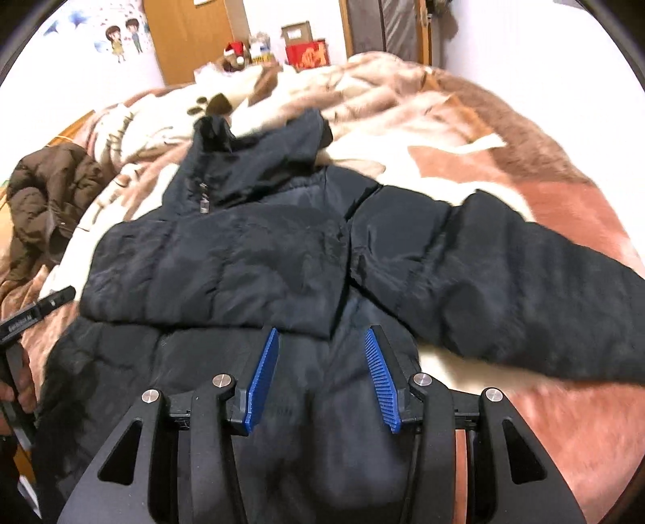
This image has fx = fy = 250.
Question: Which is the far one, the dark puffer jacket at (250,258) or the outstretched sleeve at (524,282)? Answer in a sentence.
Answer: Between the outstretched sleeve at (524,282) and the dark puffer jacket at (250,258), the one that lies farther from the camera is the dark puffer jacket.

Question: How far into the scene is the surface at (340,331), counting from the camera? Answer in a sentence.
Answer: In this image, the depth of the surface at (340,331) is roughly 0.187 metres.

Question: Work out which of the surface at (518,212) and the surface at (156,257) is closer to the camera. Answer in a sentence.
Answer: Depth-wise, of the surface at (518,212) and the surface at (156,257), the nearer is the surface at (518,212).

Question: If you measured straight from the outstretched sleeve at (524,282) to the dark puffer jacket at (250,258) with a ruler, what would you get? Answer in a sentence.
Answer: The outstretched sleeve at (524,282) and the dark puffer jacket at (250,258) are 0.235 metres apart.

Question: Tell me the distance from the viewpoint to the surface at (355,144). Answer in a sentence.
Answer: In this image, the depth of the surface at (355,144) is roughly 0.404 metres.

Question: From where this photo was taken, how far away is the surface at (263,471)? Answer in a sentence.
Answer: From where the picture was taken, the surface at (263,471) is about 0.122 metres away.

